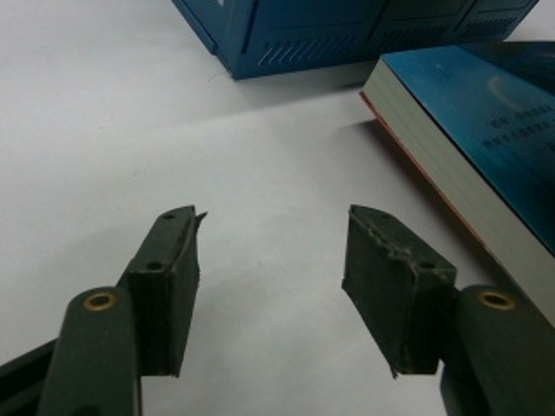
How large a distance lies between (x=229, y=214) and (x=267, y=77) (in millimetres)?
93

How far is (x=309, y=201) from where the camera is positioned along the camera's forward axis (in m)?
0.161

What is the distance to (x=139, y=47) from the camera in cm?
18.6

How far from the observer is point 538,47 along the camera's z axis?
227 millimetres

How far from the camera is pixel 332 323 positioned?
13.2 centimetres

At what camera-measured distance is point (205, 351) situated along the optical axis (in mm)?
113

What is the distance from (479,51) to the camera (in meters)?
0.198

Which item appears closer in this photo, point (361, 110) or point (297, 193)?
point (297, 193)

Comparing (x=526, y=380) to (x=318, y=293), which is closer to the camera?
(x=526, y=380)

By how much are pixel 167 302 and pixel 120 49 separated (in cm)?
16.0

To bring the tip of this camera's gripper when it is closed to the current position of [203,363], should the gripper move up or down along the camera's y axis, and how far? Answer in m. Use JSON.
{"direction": "down", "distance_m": 0.039}

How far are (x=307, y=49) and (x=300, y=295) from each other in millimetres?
132

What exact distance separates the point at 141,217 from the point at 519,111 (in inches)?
6.57

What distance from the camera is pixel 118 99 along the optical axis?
0.530 ft

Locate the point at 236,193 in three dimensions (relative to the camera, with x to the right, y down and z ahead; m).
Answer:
(-0.017, -0.006, 0.152)

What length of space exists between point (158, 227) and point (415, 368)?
0.062 meters

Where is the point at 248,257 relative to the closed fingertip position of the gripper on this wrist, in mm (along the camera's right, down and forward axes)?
(-9, 10, 23)

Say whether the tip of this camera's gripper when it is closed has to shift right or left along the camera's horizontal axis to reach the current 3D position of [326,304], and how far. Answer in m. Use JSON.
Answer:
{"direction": "right", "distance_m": 0.018}

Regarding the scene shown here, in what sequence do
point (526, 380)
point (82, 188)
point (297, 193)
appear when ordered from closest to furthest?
point (526, 380)
point (82, 188)
point (297, 193)

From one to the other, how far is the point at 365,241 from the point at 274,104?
11.8 cm

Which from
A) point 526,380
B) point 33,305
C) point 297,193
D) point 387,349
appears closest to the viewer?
point 526,380

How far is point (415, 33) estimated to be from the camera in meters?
0.240

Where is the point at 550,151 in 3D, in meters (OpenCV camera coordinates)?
(0.110, -0.023, 0.163)

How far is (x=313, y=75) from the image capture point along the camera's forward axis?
0.215 metres

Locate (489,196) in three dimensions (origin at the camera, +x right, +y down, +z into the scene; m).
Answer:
(0.078, -0.004, 0.146)

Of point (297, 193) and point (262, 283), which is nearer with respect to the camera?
point (262, 283)

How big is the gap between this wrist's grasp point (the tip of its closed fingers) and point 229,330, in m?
0.035
